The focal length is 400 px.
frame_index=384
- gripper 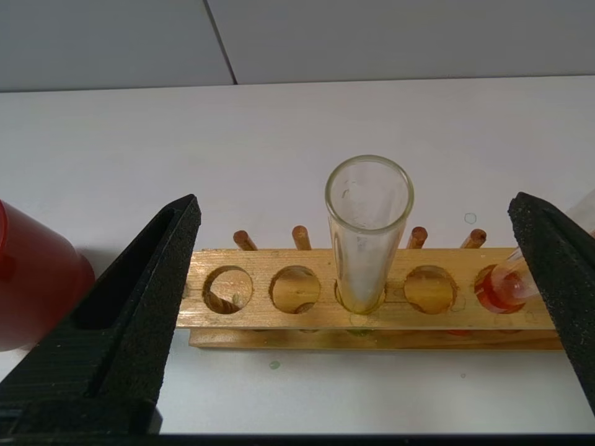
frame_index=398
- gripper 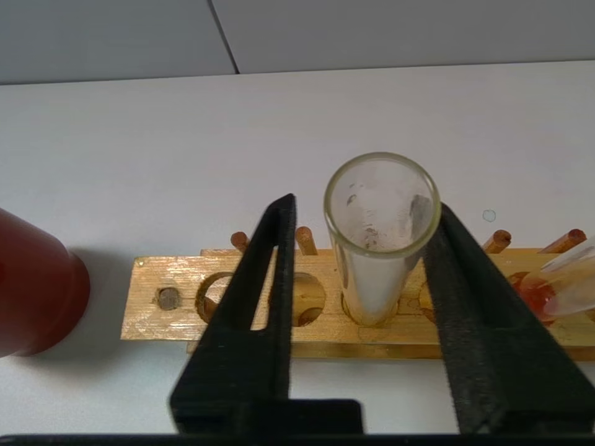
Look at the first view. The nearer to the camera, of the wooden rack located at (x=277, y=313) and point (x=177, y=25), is the wooden rack located at (x=277, y=313).
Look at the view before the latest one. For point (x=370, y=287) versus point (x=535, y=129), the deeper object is point (x=535, y=129).
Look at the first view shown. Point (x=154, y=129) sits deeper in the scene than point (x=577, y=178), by 0.07 metres.
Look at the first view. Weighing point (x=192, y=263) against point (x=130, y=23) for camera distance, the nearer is point (x=192, y=263).
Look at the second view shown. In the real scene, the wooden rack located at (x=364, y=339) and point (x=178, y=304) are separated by 0.08 metres, point to point.
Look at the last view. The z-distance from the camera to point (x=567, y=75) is 0.29 metres.
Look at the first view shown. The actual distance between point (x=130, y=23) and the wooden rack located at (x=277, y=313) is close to 0.25 metres.
